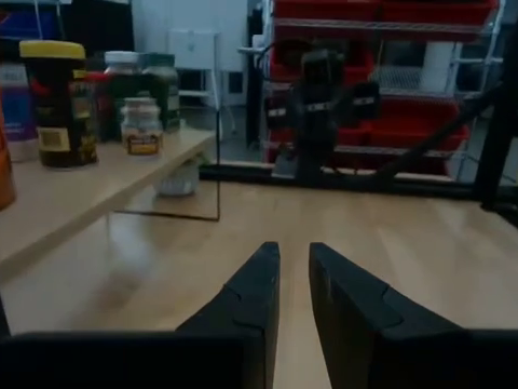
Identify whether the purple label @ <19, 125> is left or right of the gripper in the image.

left

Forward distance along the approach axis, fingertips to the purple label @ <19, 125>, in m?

0.230 metres

